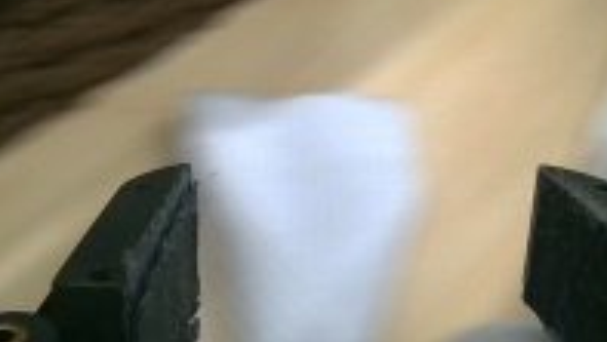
A string stretched from the point at (152, 137) to the point at (155, 66) would measure 1.1 in.
The z-distance from the camera to the point at (152, 137) is 7.8 in.
The camera depth at the point at (38, 155) is 7.5 in.
Between the point at (155, 66) and the point at (399, 272), the object deeper in the scene is the point at (155, 66).
The Euclidean distance from the point at (214, 137) to the point at (399, 272) measures 2.5 in.
In this image, the depth of the point at (29, 269) is roughly 6.7 in.
